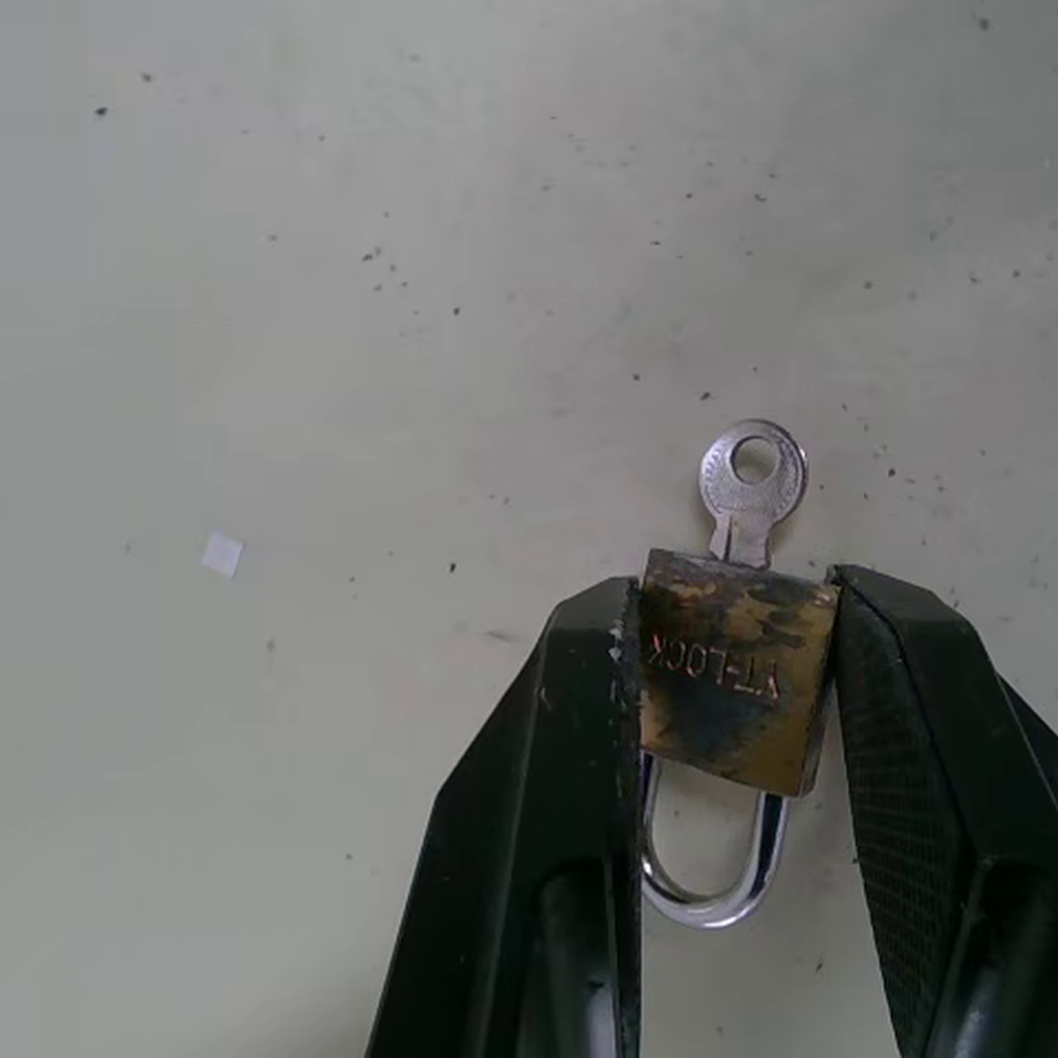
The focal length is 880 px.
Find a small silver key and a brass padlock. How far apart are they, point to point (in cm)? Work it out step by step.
Small silver key: pixel (754, 486), depth ≈ 10.4 cm
Brass padlock: pixel (730, 671), depth ≈ 9.5 cm
Offset in the image plane ≈ 2.1 cm
Depth offset = 10.4 − 9.5 = 0.9 cm
Total distance = √(offset in the image plane² + depth offset²) = √(2.1² + 0.9²) = 2.3 cm
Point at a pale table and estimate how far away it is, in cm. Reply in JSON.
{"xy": [278, 265], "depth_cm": 12.1}
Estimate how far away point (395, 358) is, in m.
0.12
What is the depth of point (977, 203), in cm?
10.6
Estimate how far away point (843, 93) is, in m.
0.11
